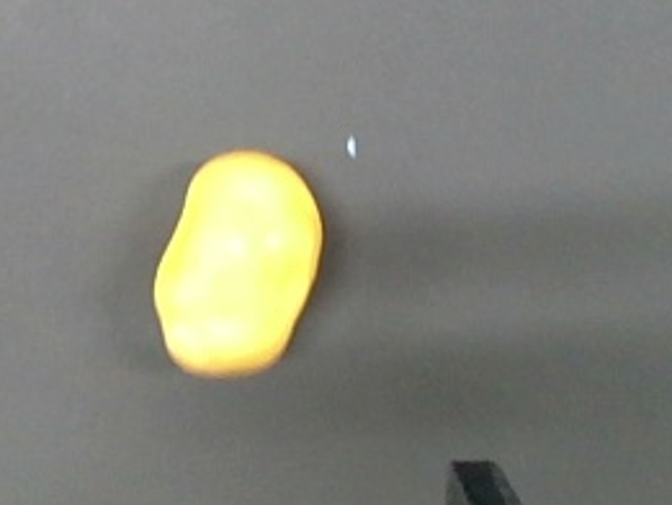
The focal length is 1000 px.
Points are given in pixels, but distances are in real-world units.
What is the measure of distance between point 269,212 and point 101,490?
0.538ft

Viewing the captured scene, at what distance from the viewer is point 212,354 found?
40.9cm

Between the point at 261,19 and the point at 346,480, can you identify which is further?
the point at 346,480

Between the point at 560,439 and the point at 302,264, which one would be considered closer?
the point at 302,264

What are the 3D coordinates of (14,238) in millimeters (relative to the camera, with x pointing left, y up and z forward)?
(144, 6, 436)

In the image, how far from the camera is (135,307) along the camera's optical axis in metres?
0.449

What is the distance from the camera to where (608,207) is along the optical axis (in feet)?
1.514

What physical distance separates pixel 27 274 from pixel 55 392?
0.186 ft

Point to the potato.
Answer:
(238,261)

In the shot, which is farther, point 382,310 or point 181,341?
point 382,310

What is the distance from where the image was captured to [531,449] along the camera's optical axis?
0.482 metres

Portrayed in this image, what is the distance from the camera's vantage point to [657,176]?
461 mm

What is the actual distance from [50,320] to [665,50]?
0.299m

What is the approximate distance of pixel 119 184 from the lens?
1.431 feet

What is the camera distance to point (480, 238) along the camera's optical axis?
45.8 cm

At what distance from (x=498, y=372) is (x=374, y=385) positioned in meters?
0.056

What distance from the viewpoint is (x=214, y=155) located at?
438 millimetres

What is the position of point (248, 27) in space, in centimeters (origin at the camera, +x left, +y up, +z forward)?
(3.8, 9.8, 42.8)
